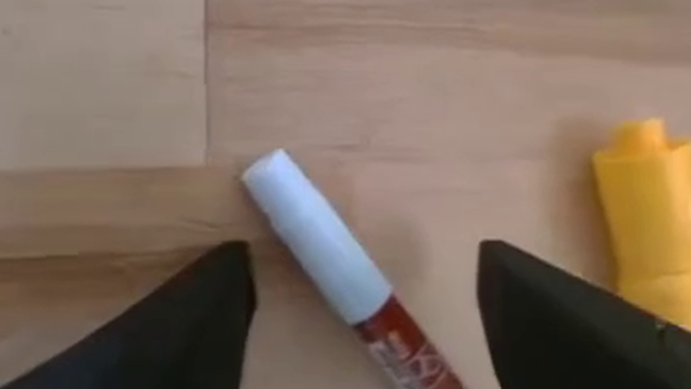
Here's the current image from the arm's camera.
**Question:** Seen from the camera, which is farther off, the spot at pixel (585, 173) or the spot at pixel (43, 261)?
**Answer:** the spot at pixel (585, 173)

**Question:** please estimate depth for the spot at pixel (359, 33)
**Answer:** 0.095 meters

**Question:** What is the depth value of the spot at pixel (345, 21)?
**Answer:** 0.095 meters

**Question:** What depth would a depth sensor at the camera report for the spot at pixel (351, 133)?
**Answer:** 0.094 meters

**Question:** What's the camera's distance to the spot at pixel (357, 141)?
**Answer:** 0.095 meters

